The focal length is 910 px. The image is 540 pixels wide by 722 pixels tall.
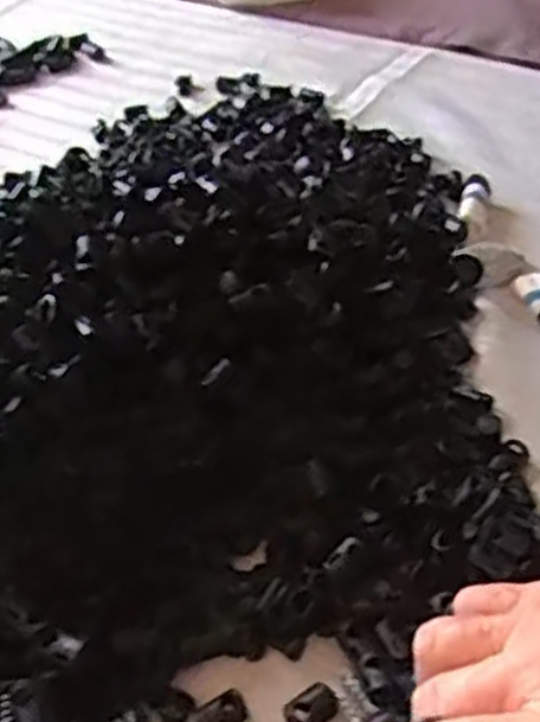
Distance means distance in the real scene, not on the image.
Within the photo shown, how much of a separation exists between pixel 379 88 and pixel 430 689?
514mm

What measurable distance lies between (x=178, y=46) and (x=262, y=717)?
24.38 inches

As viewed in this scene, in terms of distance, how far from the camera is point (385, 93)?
0.697m

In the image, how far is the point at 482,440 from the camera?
42.1cm

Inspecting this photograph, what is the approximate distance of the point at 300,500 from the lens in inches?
15.45

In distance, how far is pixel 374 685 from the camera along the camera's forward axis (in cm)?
33.5

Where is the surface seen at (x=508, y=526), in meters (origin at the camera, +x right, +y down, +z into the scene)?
(0.100, 0.070, 0.381)

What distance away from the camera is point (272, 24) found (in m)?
0.812

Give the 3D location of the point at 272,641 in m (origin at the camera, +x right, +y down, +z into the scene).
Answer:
(0.001, 0.114, 0.363)

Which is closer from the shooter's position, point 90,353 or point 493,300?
point 90,353

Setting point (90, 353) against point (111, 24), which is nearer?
point (90, 353)

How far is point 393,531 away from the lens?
393 mm

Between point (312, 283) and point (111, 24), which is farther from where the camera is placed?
point (111, 24)

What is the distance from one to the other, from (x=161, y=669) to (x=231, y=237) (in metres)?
0.207

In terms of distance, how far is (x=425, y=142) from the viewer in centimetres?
64.3

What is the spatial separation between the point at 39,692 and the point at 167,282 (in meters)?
0.192

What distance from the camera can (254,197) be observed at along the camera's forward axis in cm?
47.4

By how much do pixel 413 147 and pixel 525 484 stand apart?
0.290 m

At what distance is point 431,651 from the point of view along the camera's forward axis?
0.998 feet

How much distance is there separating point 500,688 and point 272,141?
0.440 metres

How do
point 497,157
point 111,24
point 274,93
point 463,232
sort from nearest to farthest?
point 463,232 → point 497,157 → point 274,93 → point 111,24

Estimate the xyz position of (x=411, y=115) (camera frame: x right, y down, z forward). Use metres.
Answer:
(0.100, -0.173, 0.669)

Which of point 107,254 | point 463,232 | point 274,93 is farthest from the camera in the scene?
point 274,93
